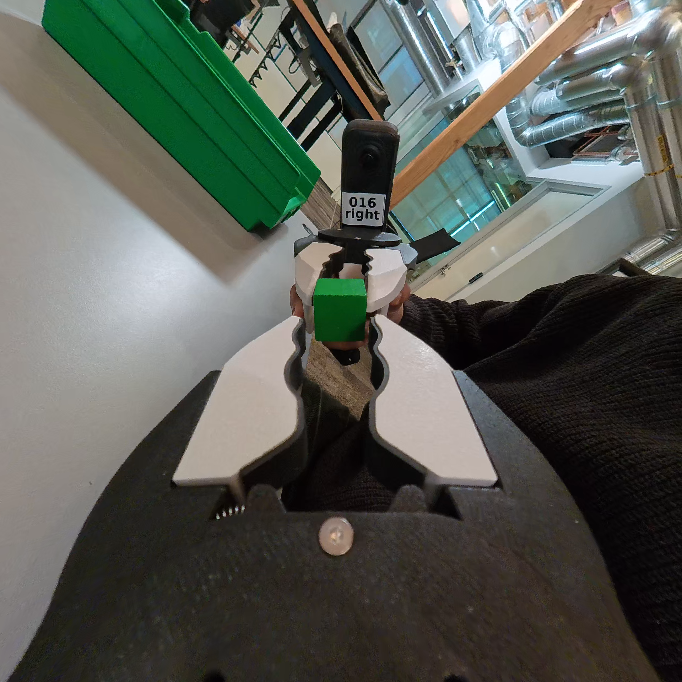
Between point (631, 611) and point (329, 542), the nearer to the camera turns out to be point (329, 542).
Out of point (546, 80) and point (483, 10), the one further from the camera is point (483, 10).
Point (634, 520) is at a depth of 16.2 centimetres.
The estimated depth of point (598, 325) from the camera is 28.3 centimetres.
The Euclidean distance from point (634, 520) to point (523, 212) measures 428.6 centimetres.
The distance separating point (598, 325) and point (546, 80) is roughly 345.3 centimetres.
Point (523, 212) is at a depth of 351.3 centimetres.
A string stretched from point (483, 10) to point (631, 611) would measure 504.2 centimetres.
